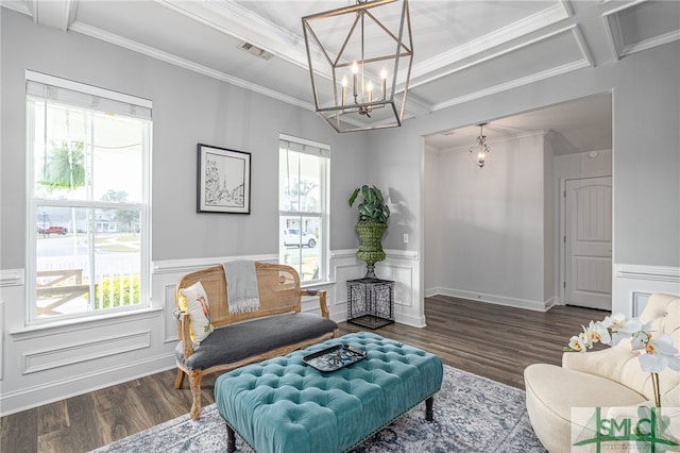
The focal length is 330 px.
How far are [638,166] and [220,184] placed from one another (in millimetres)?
3772

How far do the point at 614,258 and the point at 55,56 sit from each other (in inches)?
190

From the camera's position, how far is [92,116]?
2.75 m

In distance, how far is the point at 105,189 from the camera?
2814 mm

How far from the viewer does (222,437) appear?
6.80 feet

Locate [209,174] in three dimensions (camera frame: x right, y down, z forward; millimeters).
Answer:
(-1291, -511, 3318)

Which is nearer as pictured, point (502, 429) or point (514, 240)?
point (502, 429)

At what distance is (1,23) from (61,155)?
0.92 metres

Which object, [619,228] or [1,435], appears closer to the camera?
[1,435]

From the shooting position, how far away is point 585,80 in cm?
316

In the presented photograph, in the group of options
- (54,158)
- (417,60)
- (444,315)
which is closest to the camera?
(54,158)

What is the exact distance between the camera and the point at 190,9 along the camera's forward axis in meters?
2.36

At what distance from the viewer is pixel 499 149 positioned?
228 inches

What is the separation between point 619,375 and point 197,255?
11.0 feet

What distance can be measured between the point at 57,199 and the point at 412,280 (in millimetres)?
3849

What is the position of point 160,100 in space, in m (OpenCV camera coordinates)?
(-1.63, -1.14, 3.04)

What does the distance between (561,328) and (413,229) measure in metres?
2.36

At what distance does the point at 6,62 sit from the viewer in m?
2.34

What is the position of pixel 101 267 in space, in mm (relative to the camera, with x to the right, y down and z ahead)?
(-1995, 342, 2799)

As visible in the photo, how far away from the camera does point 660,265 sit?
2689 mm

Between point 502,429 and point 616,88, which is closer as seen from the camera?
point 502,429

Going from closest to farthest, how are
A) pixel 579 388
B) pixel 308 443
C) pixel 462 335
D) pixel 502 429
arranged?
pixel 308 443
pixel 579 388
pixel 502 429
pixel 462 335

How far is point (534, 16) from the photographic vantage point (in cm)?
257
